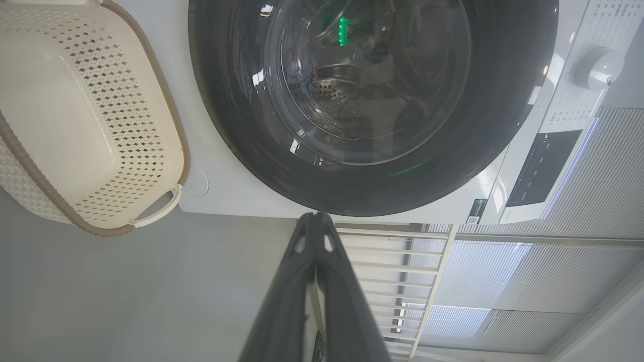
Measured from the camera, pixel (479, 80) is 326 millimeters away.
Seen from the camera, the door at pixel (241, 126) lies at a depth of 392 millimeters.
From the lens, pixel (347, 101) is about 421 millimeters away.
Going straight from pixel (483, 114) to the door at pixel (241, 126) covers 354 millimeters.
Pixel (52, 236) and pixel (144, 151) are 184 millimeters apart.
The estimated depth of pixel (52, 236) from the camera is 339 millimeters.
